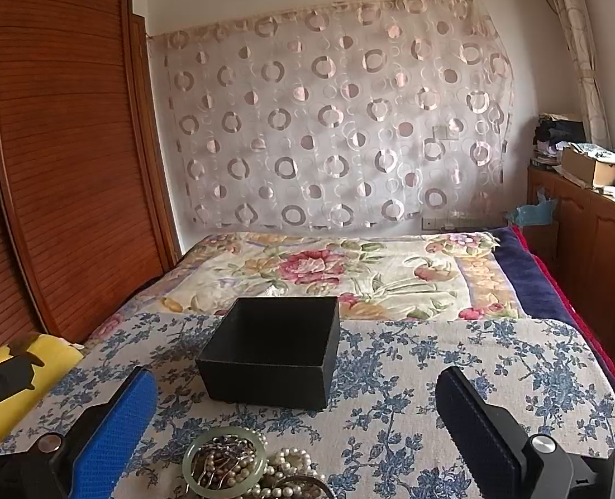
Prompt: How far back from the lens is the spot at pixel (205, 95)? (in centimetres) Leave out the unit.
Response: 211

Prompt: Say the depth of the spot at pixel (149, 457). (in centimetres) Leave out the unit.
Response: 26

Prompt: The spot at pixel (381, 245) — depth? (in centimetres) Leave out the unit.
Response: 145

